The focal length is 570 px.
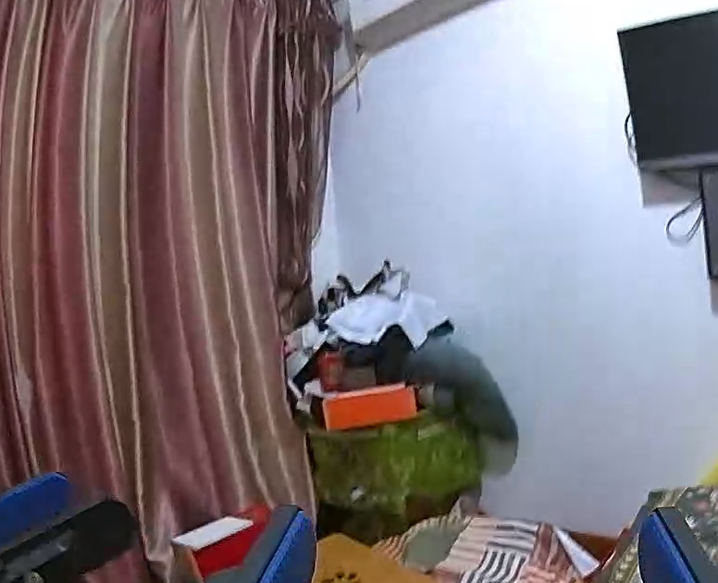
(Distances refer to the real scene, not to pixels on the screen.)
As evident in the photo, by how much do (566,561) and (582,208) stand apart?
40.86 inches

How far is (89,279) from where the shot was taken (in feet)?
5.511

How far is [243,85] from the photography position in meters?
2.162

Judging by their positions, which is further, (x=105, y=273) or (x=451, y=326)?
(x=451, y=326)

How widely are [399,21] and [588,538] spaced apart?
6.173 feet

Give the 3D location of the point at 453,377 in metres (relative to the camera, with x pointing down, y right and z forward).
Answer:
(0.265, 0.293, 1.743)

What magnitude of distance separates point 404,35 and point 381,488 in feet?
5.510

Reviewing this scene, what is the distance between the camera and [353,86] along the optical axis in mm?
2331

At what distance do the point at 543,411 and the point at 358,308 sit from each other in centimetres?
68.9

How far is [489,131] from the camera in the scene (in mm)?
1841

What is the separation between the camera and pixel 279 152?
2235 millimetres

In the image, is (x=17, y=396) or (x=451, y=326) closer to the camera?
(x=17, y=396)

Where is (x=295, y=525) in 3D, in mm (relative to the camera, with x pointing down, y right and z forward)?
(44, -13, 102)

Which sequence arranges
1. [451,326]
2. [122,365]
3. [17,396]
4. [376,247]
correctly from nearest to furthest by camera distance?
1. [17,396]
2. [122,365]
3. [451,326]
4. [376,247]

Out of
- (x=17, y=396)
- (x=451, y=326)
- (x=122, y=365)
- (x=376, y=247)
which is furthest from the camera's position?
(x=376, y=247)

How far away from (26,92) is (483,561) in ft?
6.311

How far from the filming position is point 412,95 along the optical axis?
2093 millimetres

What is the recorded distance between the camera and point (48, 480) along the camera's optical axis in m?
0.207

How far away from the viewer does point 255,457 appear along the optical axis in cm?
188.8

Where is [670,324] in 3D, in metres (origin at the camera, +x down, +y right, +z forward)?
(0.074, 0.856, 1.418)

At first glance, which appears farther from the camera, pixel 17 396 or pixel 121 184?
pixel 121 184

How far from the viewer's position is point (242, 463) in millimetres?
1869

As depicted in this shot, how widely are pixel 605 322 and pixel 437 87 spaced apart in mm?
1047
